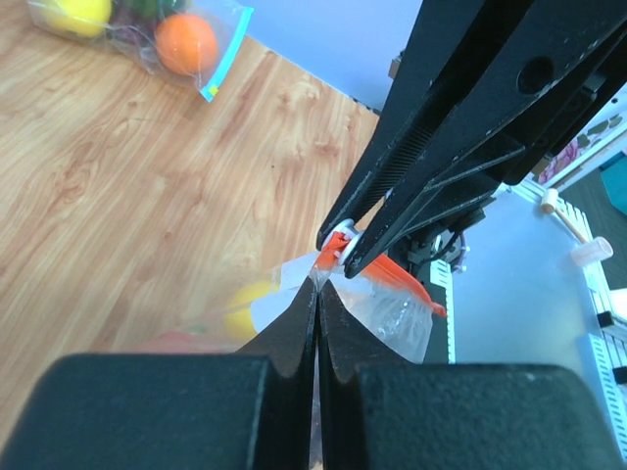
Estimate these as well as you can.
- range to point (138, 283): 0.368 meters
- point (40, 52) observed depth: 0.433 meters
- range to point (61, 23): 0.419 meters
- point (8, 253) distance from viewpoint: 0.327 meters
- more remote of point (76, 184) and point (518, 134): point (76, 184)
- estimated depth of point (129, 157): 0.427 meters
